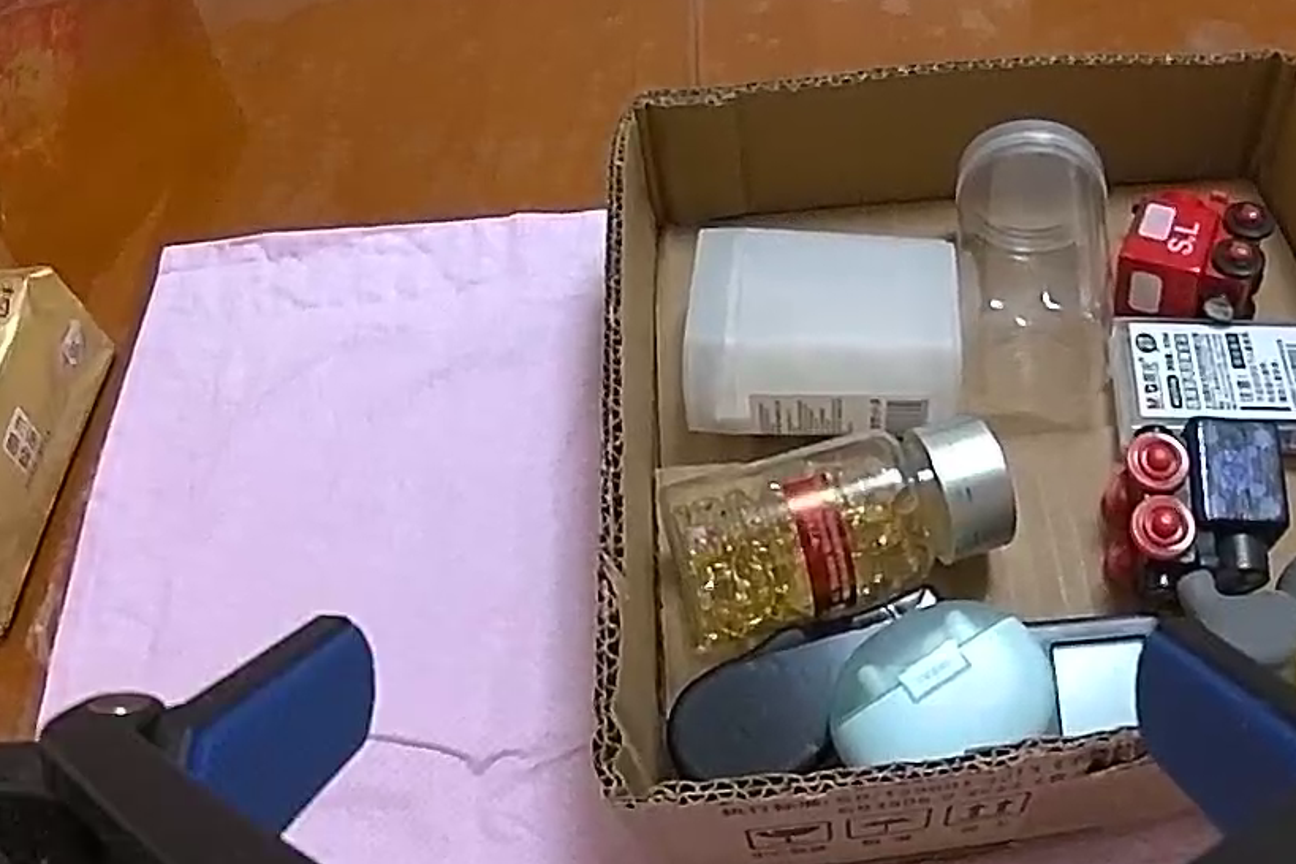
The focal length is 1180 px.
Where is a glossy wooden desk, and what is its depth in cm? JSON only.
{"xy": [454, 46], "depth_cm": 54.7}
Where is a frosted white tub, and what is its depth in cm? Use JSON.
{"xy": [825, 326], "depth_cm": 34.8}
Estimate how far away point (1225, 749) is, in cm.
10.9
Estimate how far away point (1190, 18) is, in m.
0.533
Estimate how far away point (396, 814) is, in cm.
31.0
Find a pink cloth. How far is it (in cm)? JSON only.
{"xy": [356, 424], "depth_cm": 40.1}
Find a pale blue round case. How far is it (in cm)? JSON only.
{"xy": [936, 687], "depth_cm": 28.2}
